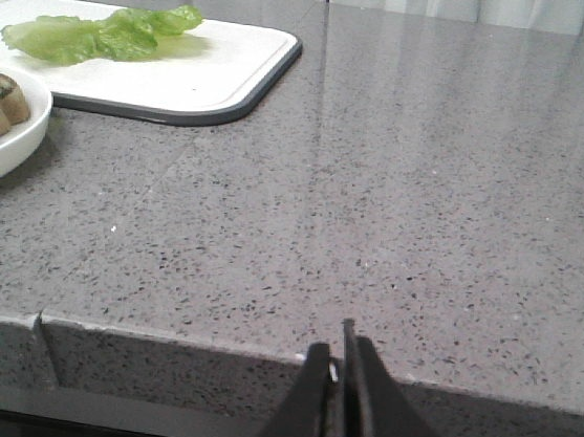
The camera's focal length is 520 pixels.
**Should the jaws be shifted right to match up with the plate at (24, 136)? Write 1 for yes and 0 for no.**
0

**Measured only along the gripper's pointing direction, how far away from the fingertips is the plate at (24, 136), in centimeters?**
15.7cm

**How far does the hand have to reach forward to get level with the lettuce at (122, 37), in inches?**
13.4in

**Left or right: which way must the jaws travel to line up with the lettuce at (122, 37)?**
left

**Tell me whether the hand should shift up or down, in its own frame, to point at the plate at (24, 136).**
up

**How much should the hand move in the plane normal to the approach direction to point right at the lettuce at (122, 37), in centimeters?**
17.1cm left and 7.6cm up

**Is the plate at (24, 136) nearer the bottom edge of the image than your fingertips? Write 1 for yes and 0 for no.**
0

